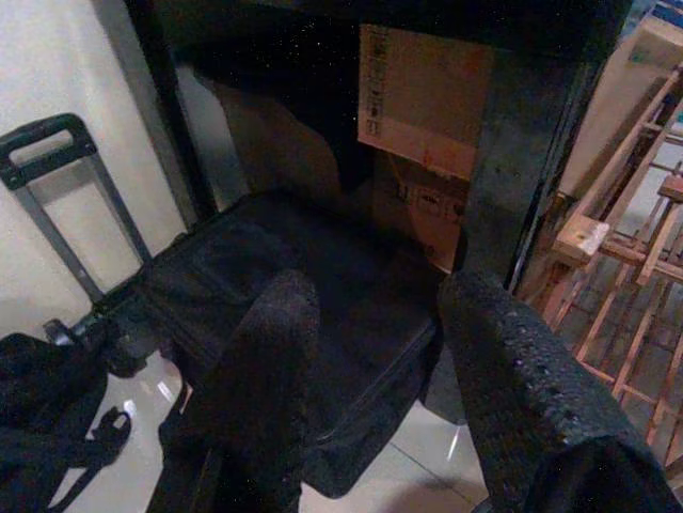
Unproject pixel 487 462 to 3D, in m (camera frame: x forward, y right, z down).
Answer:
(0.070, 0.023, 0.033)

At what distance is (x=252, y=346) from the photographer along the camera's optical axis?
72 millimetres

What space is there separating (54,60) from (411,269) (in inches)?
25.63

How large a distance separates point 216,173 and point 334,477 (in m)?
0.665

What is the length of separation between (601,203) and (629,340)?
42.9cm

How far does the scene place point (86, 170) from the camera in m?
0.797

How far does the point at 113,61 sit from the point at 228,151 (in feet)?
0.926

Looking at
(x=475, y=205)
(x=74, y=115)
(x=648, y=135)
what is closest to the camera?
(x=475, y=205)

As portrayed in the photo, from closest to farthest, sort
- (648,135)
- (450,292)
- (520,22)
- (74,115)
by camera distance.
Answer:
(450,292) → (520,22) → (648,135) → (74,115)

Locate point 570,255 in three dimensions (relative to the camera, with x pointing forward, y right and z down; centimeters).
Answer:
(41.3, 21.4, -0.2)

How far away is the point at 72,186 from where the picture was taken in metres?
0.787

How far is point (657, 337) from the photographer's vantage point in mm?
801

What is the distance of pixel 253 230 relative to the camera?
2.568 ft

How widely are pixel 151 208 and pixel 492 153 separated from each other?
0.757 m

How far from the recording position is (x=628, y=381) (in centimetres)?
74.5

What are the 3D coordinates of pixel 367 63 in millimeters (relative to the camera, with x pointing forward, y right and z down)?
(537, 29, -239)

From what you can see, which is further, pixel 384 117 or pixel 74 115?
pixel 74 115

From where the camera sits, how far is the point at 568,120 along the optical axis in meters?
0.345

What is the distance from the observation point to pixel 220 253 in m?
0.751

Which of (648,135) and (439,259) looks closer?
(648,135)

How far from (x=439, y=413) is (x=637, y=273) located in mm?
465

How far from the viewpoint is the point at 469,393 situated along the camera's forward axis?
79mm

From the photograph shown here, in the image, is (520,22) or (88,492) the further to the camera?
(88,492)
